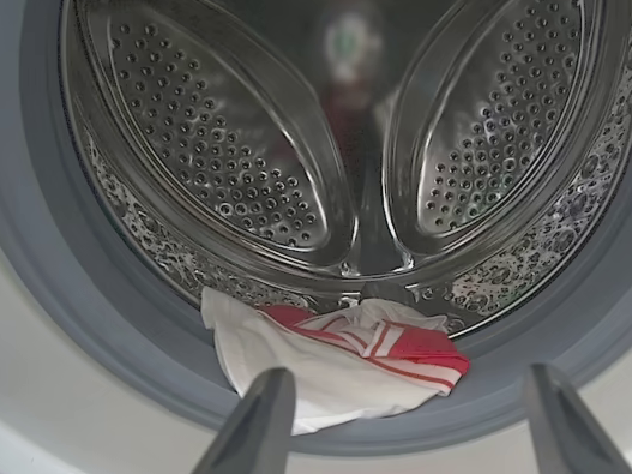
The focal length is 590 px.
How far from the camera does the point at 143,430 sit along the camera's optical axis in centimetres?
31.9

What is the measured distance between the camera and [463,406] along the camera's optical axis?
1.062 feet

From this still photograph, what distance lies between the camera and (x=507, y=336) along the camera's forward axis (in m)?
0.314

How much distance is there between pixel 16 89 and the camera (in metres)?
0.242

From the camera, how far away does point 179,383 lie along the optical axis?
1.009 ft

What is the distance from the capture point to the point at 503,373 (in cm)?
31.7

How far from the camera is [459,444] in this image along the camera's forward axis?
33.4cm

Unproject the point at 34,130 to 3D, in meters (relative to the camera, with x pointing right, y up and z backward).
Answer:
(-0.109, 0.041, -0.254)

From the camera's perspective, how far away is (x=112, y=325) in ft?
0.952

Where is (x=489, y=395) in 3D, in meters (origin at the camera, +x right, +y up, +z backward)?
(0.100, -0.091, -0.321)

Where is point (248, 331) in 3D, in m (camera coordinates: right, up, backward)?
(-0.036, -0.052, -0.325)

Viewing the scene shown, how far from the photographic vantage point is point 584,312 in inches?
11.60
